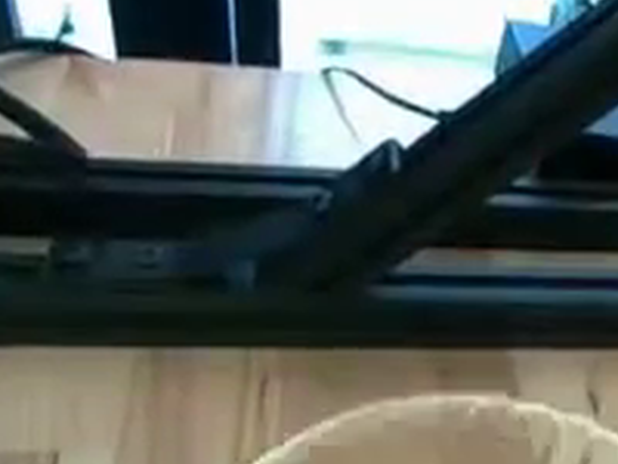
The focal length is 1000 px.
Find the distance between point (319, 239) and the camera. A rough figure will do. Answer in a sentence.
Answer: The distance between the lens and point (319, 239) is 31 cm.
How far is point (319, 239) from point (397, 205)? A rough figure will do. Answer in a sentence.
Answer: Measured point to point, point (319, 239) and point (397, 205) are 3 cm apart.
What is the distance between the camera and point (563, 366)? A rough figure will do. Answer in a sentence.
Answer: Point (563, 366) lies at roughly 31 cm from the camera.
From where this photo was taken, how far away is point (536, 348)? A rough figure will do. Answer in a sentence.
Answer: Measured from the camera, point (536, 348) is 31 cm away.
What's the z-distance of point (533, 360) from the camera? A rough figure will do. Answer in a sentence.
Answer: Measured from the camera, point (533, 360) is 31 cm away.
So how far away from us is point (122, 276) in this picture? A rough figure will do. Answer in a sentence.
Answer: In camera coordinates, point (122, 276) has a depth of 32 cm.
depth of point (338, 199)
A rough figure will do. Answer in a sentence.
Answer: Point (338, 199) is at a depth of 31 cm.
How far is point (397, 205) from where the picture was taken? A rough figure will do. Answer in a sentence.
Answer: The estimated depth of point (397, 205) from the camera is 30 cm.
